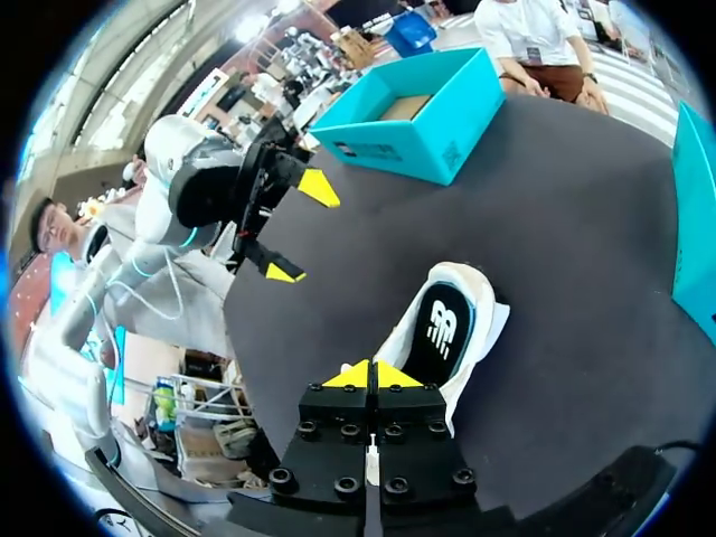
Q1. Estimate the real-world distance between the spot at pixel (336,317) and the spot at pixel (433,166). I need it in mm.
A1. It comes to 306 mm.

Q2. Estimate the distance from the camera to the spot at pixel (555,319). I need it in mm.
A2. About 213 mm.

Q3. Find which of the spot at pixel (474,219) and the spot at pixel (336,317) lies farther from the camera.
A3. I'd go with the spot at pixel (336,317).

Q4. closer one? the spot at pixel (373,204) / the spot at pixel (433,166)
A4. The spot at pixel (433,166) is the nearer one.

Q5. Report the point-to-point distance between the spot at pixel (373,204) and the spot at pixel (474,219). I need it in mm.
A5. Straight line: 217 mm.

